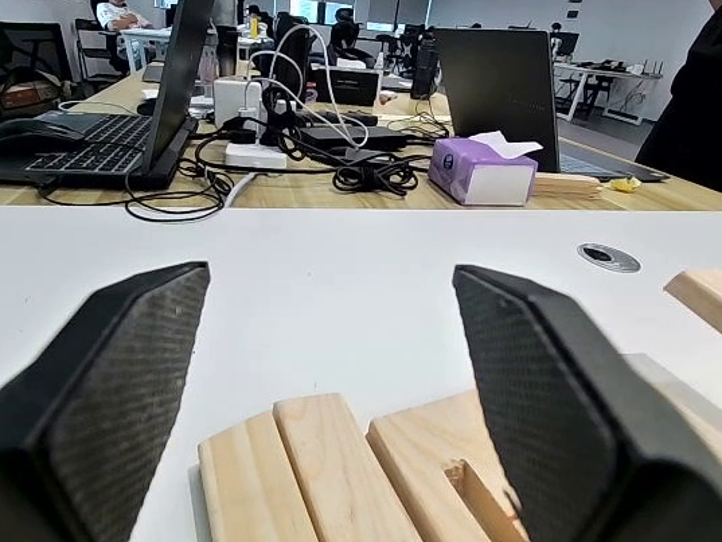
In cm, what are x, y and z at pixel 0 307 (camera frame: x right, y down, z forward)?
(-25.8, 2.6, 27.5)

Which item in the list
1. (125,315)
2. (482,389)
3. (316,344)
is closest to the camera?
(125,315)

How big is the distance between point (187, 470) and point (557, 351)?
0.193 metres

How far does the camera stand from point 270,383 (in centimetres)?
25.1

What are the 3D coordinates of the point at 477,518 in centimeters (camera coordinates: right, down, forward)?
(5.1, 10.8, 18.4)

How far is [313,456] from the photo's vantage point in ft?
0.613

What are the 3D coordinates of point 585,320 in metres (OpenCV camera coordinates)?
(0.036, 0.008, 0.068)

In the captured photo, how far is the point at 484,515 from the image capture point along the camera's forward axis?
182mm

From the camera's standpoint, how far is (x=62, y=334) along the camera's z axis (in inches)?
2.35

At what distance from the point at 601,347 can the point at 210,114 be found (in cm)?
93.6

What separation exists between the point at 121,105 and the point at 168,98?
0.528m

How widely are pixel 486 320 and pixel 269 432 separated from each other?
0.147m

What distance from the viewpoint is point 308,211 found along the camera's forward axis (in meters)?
0.492

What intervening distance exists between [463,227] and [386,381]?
29.0cm

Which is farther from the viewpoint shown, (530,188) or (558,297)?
(530,188)

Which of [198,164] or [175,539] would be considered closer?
[175,539]

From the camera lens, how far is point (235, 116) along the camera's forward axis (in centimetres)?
66.5

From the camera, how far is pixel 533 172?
0.584 m

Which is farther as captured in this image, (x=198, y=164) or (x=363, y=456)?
(x=198, y=164)

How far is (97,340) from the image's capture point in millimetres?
58

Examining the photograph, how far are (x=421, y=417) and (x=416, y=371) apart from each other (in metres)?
0.065

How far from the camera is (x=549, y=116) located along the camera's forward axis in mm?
657

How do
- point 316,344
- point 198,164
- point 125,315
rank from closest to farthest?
point 125,315 < point 316,344 < point 198,164
